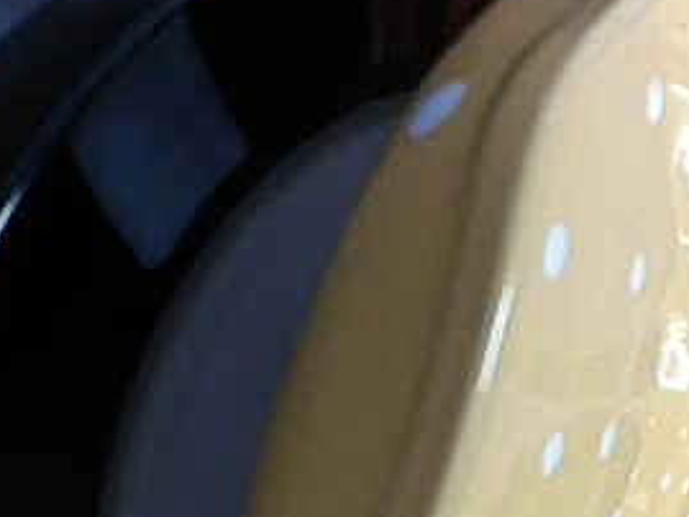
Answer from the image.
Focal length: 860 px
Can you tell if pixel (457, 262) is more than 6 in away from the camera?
No
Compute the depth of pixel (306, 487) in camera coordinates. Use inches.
2.8 in from the camera.
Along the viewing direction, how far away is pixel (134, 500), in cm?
I'd say 11.5 cm.
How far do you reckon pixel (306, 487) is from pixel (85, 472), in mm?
47 mm or so.
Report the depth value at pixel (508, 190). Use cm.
The camera is 7.1 cm from pixel (508, 190).
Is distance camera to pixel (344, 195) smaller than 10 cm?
No
